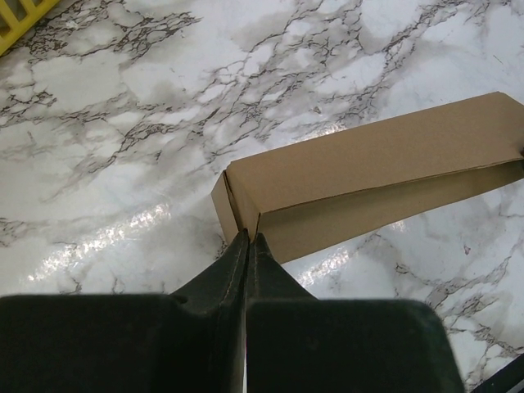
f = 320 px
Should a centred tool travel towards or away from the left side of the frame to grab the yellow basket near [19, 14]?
Towards
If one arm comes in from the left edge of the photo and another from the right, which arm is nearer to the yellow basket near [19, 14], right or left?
Left
